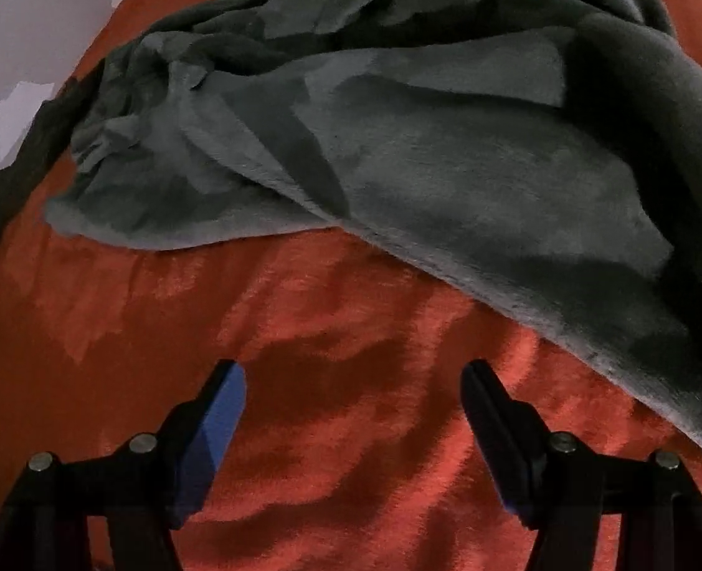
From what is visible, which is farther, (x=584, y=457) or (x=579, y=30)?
(x=579, y=30)

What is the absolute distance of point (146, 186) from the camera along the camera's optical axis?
0.25 m

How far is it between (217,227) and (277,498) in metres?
0.15

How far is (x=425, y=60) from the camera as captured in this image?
165mm

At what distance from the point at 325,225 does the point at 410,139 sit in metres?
0.06

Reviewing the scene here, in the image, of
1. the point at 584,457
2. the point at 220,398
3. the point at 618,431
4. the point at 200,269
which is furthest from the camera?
the point at 200,269

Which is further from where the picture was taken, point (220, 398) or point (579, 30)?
point (579, 30)

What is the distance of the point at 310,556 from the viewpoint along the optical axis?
13.5 centimetres

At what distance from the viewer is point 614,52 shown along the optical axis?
113mm

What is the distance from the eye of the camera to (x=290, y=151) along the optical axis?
0.19 meters

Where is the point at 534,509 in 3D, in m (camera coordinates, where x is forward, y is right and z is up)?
(0.062, 0.037, -0.046)

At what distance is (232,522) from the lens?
0.15m

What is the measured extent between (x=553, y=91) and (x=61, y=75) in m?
1.27

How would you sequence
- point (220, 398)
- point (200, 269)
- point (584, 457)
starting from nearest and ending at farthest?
point (584, 457), point (220, 398), point (200, 269)

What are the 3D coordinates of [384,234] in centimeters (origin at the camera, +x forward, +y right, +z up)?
(16.8, 1.5, 2.3)

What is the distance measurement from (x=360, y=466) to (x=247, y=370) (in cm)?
7.5

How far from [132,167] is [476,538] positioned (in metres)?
0.33

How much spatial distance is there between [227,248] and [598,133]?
8.07 inches

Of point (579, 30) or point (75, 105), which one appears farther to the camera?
point (75, 105)

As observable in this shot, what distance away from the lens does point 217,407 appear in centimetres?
9.3

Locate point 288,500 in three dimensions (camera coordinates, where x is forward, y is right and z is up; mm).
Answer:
(150, -27, -96)

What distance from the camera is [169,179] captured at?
0.24m

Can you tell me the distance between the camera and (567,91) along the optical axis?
135mm
